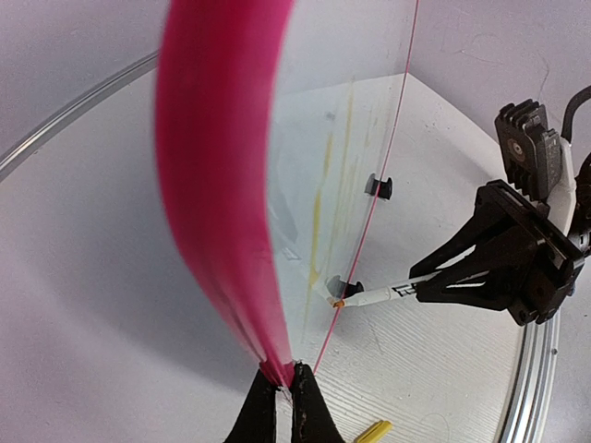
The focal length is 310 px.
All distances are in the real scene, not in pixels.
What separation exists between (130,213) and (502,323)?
0.508 meters

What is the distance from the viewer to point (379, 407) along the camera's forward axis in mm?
272

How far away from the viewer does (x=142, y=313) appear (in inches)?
10.33

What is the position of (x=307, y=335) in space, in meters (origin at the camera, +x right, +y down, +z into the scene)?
(0.019, 0.116, 0.291)

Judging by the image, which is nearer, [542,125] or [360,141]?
[542,125]

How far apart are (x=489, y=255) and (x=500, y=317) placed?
29.9 cm

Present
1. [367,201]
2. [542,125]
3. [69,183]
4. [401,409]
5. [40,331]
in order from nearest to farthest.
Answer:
[542,125] → [40,331] → [401,409] → [69,183] → [367,201]

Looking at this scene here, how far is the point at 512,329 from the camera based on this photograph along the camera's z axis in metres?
0.364

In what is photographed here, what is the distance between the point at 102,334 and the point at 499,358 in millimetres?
479

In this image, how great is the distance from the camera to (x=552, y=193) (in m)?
0.149

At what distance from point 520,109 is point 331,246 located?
0.238m

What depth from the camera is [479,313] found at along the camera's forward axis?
0.362 m

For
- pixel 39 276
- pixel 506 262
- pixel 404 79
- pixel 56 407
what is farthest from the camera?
pixel 404 79

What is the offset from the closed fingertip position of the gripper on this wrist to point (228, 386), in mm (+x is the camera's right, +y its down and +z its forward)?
(-54, 102, 158)

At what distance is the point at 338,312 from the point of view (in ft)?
1.024

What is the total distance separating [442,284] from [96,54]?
0.503m

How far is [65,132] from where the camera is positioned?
0.331 m

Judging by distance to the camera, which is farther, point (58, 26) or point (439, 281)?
point (58, 26)

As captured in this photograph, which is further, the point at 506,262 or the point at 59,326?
the point at 59,326

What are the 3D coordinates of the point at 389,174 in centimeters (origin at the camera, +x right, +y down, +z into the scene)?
(14.5, -5.9, 43.2)

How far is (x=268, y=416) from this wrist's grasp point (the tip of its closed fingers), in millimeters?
31

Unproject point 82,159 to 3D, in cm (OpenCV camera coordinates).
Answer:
(-24.7, -6.8, 32.0)

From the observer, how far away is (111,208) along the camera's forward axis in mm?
303

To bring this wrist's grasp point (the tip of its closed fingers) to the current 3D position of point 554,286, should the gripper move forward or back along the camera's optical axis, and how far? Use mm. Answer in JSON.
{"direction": "forward", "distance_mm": 56}

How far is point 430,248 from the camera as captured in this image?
0.389 metres

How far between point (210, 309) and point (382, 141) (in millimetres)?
352

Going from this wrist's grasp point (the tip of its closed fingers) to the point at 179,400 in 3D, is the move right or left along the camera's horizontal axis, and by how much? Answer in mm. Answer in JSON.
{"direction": "left", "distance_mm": 96}
